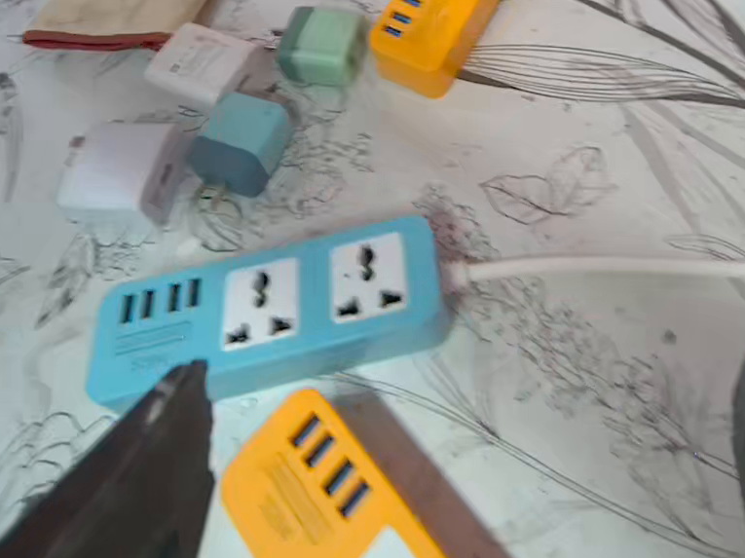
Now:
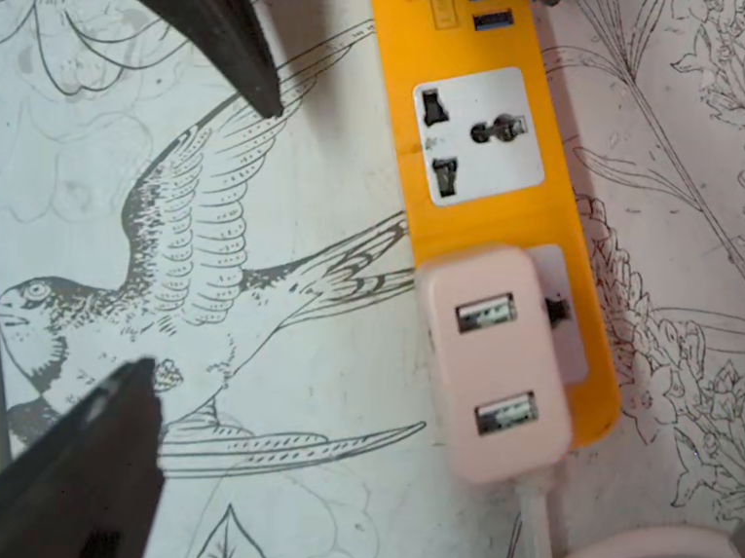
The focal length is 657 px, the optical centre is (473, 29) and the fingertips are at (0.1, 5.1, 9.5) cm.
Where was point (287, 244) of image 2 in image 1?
out of view
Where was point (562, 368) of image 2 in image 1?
out of view
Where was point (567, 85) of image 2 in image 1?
[452, 483]
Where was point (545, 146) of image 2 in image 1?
out of view
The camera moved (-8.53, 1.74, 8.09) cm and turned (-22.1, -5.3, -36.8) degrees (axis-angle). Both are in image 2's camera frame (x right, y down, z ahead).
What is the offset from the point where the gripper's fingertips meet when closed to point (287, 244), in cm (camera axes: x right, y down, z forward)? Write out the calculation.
Match in image 1: out of view, so can't triangulate
Depth ≈ 20.8 cm
Right of the camera ≈ -5.9 cm
Down from the camera ≈ 6.4 cm
Offset = (right, down, depth) - fingertips = (-5.9, 6.4, 20.8) - (0.1, 5.1, 9.5) = (-6.0, 1.3, 11.3) cm
Between the fingers? no
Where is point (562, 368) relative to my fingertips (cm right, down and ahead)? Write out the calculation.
Match in image 1: out of view, so can't triangulate
Depth ≈ 17.8 cm
Right of the camera ≈ 2.4 cm
Down from the camera ≈ 8.6 cm
Offset = (right, down, depth) - fingertips = (2.4, 8.6, 17.8) - (0.1, 5.1, 9.5) = (2.3, 3.5, 8.3) cm
Between the fingers? no
